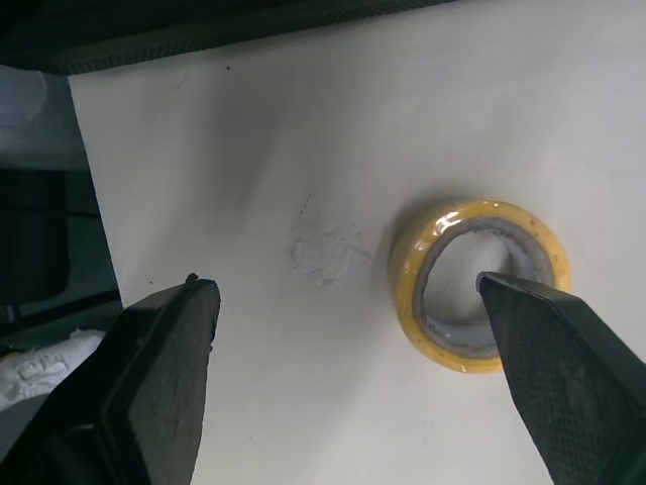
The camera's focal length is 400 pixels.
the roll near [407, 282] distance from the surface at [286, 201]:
4.2 cm
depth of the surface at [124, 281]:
12.6 cm
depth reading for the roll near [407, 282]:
10.7 cm
